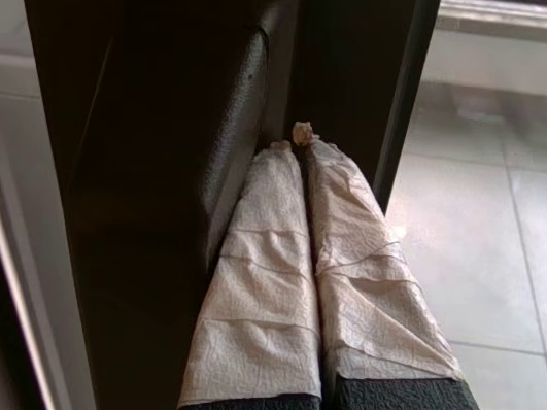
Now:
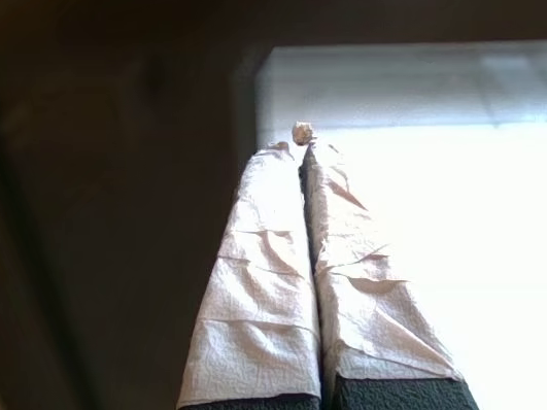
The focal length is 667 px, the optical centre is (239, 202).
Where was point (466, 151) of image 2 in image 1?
[520, 194]
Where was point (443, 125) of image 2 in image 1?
[503, 162]
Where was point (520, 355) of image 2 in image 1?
out of view
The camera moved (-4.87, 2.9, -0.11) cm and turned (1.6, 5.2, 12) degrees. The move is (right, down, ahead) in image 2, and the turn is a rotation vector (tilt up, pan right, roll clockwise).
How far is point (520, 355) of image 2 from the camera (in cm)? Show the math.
In image 1: out of view, so can't triangulate
Depth ≈ 126.4 cm
